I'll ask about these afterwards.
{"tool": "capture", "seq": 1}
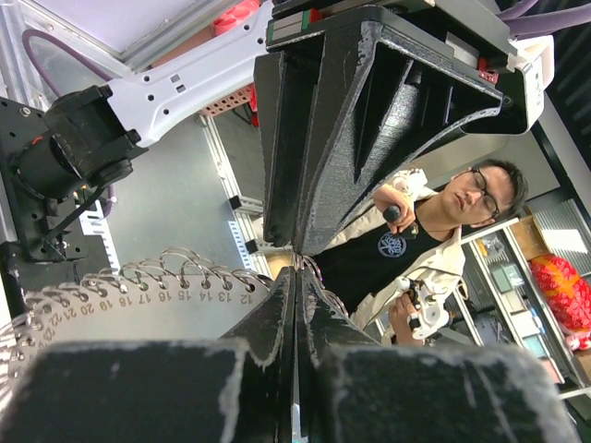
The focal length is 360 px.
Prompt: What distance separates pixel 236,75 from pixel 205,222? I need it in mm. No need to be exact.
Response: Roughly 402 millimeters

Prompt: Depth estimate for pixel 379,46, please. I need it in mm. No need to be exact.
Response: Roughly 112 millimeters

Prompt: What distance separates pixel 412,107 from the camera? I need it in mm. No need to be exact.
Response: Roughly 141 millimeters

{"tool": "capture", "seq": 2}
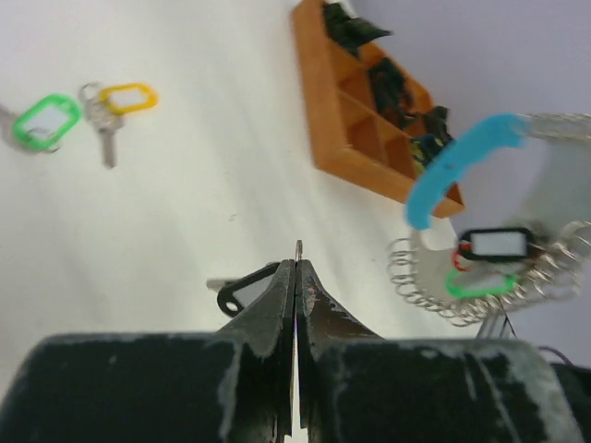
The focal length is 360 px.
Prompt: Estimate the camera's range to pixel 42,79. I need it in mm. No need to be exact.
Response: Roughly 236 millimeters

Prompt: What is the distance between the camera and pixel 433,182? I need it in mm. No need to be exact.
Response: Roughly 281 millimeters

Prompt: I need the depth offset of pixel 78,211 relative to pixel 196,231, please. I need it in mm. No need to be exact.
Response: Roughly -57 millimeters

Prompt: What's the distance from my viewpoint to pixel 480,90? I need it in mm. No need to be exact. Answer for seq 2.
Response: Roughly 670 millimeters

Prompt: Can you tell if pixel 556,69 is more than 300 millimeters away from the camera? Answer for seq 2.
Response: Yes

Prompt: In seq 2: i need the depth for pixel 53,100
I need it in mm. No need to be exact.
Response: Roughly 236 millimeters

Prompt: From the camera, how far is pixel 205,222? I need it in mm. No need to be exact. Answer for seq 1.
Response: Roughly 705 millimeters

